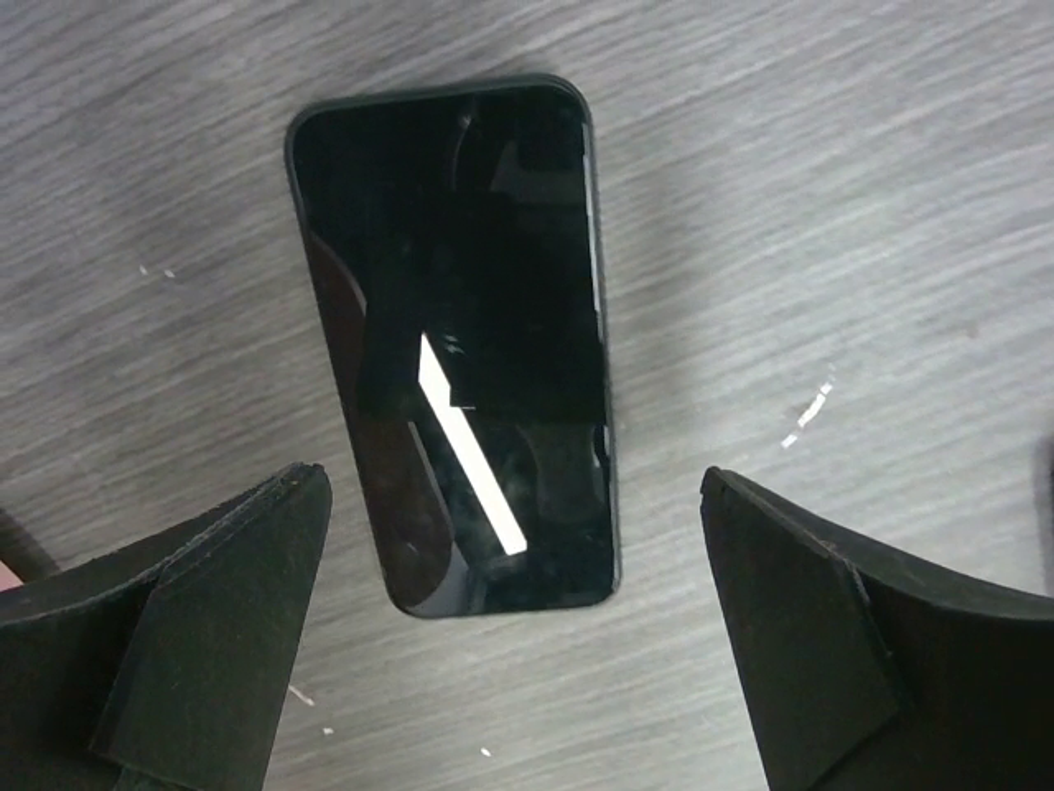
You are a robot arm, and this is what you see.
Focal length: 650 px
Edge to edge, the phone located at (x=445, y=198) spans 7.1 centimeters.
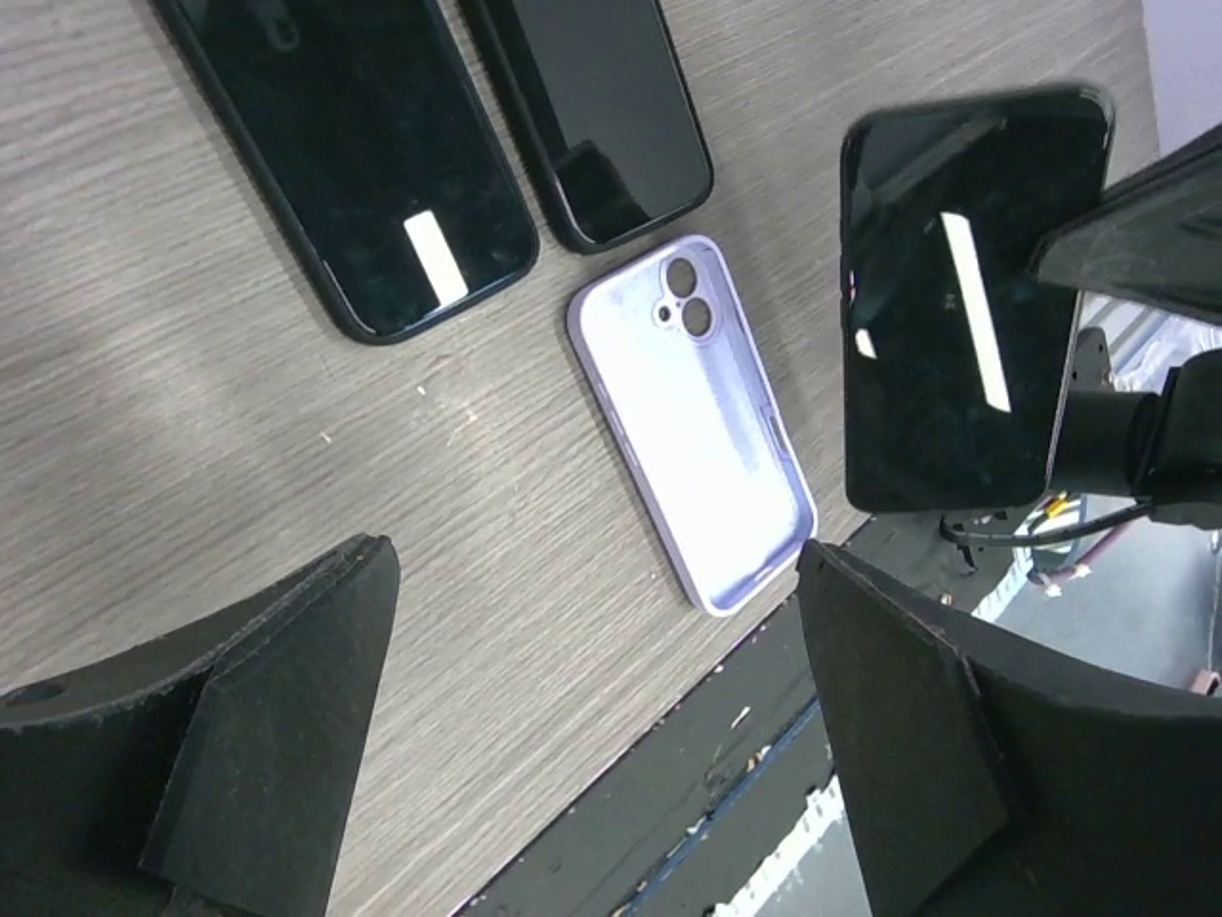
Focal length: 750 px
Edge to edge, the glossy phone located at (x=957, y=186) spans 6.8 centimeters.
